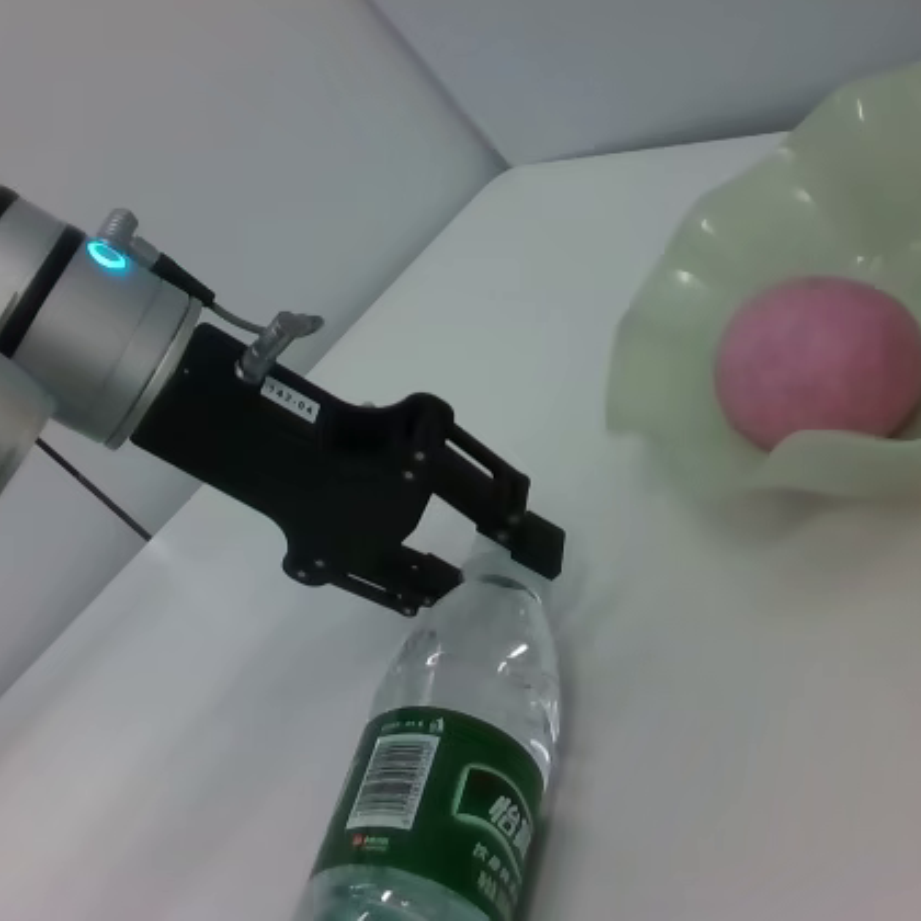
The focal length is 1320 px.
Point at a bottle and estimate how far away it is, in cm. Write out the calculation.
Position in the image: (437, 816)
Endpoints: (369, 723), (547, 787)
Apparent size = sqrt((547 - 369)**2 + (787 - 723)**2) = 189 px
True size ~ 5.7 cm
Distance = focal length * true size / apparent size = 1320 * 5.7 / 189 = 39.8 cm
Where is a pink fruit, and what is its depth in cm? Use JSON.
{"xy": [821, 351], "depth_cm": 41.1}
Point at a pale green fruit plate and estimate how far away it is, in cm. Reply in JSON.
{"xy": [895, 191], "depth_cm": 50.2}
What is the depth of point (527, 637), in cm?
43.9
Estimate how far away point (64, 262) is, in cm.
38.4
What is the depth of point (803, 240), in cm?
51.2
